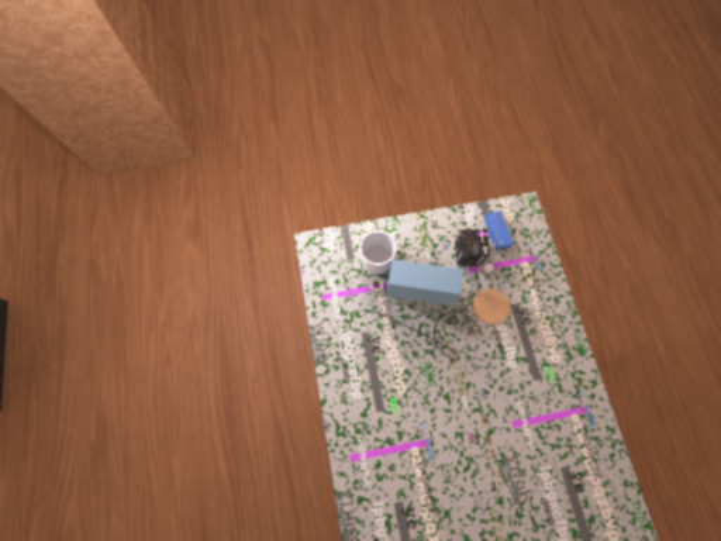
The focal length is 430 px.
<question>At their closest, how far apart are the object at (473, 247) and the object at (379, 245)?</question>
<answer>About 0.15m</answer>
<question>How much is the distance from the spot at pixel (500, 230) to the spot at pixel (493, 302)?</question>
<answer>About 0.19m</answer>
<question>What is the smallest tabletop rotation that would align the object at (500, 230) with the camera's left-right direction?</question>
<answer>About 78°</answer>
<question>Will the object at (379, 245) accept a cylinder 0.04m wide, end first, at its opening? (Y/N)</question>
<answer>Y</answer>
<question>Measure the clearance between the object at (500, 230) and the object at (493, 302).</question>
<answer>About 0.10m</answer>
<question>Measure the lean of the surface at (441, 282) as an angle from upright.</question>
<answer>About 90°</answer>
